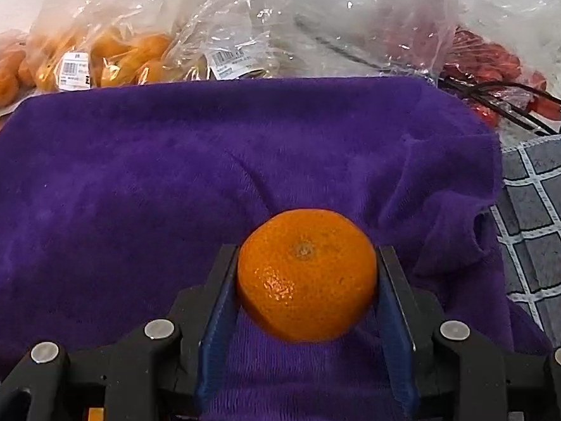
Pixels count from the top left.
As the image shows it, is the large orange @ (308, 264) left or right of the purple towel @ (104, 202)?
Right
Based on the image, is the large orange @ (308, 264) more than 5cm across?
No
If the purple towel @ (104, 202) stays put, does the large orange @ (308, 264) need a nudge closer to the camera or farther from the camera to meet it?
Farther
